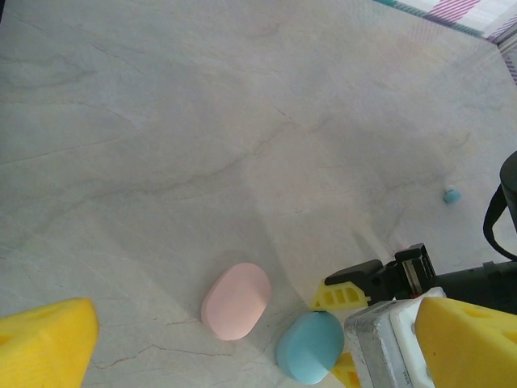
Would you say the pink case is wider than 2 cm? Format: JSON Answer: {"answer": true}
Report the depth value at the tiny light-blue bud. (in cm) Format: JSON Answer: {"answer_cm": 41.1}
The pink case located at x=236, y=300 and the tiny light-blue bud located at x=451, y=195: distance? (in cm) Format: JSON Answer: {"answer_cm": 33.3}
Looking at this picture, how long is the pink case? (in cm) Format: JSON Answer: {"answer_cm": 5.9}
